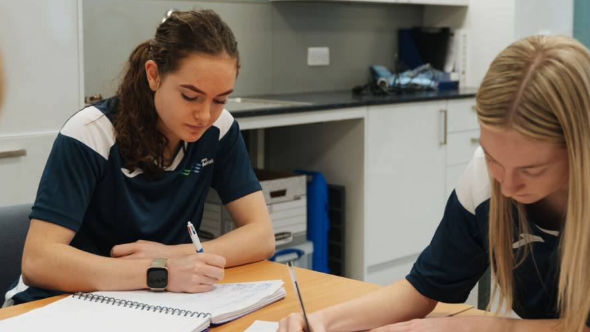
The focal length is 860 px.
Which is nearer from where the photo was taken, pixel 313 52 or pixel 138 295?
pixel 138 295

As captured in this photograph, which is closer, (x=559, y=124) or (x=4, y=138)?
(x=559, y=124)

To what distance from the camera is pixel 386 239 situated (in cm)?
399

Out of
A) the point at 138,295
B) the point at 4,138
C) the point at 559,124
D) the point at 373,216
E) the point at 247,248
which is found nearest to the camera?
the point at 559,124

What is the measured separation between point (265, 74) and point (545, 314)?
2.85 metres

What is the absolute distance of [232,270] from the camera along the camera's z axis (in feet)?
6.05

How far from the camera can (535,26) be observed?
4.78m

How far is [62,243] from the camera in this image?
1707mm

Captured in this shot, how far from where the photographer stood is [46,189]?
1728 millimetres

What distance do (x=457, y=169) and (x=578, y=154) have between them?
10.1 ft

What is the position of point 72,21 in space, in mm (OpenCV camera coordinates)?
(-720, -467, 2789)

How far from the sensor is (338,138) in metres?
3.88

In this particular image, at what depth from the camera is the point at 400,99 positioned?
3905 mm

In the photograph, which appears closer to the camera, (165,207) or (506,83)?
(506,83)

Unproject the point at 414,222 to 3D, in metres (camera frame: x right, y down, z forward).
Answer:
(0.57, 0.27, 4.13)

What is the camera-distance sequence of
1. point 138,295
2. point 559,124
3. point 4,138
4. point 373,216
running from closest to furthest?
point 559,124 → point 138,295 → point 4,138 → point 373,216

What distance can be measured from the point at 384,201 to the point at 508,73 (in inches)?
105

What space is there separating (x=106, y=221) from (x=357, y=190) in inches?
83.3

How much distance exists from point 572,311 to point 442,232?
306mm

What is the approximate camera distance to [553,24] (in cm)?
496

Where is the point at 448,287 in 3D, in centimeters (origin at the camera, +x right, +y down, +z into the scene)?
(26, 21, 146)

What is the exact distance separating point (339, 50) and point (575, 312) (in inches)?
134

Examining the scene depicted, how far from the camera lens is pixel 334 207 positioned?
13.0 ft
